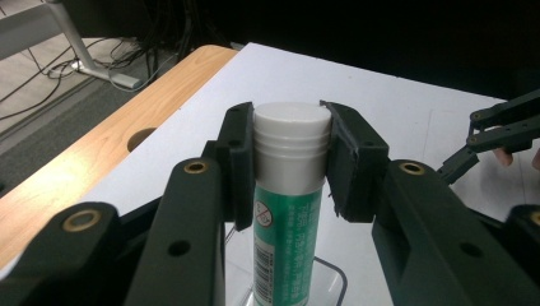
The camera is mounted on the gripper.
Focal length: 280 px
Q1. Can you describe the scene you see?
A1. My dark gripper jaws are on either side of the white top of an upright green tube. Below is a white surface on a wooden table, with another dark gripper and part of a hand at the right. Cables and a pale metal table leg are visible on the floor in the upper left.

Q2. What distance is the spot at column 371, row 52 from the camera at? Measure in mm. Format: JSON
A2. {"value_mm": 741}

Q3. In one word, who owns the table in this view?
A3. Unknown; the photo can't show that.

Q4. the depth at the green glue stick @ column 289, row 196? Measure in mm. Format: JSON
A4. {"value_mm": 94}

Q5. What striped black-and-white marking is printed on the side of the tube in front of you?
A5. A barcode

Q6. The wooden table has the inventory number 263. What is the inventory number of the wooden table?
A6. Number 263

